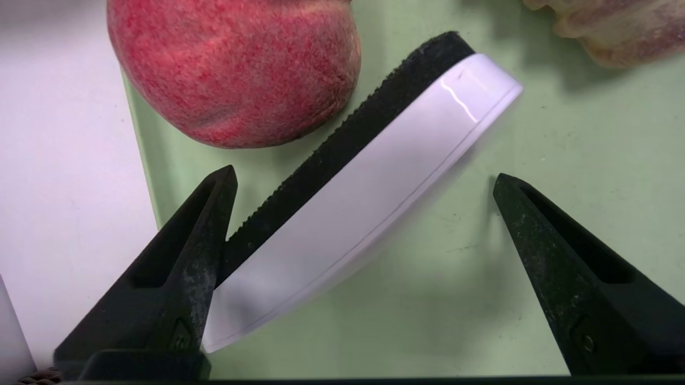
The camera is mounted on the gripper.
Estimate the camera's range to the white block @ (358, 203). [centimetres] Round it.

That's 9 cm.

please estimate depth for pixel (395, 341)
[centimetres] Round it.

Roughly 16 cm.

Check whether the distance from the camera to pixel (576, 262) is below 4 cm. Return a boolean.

false

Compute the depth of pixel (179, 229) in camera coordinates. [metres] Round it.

Its depth is about 0.09 m.

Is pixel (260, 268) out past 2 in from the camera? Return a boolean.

true

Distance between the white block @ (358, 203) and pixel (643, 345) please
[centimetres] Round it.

Somewhere around 6 cm.

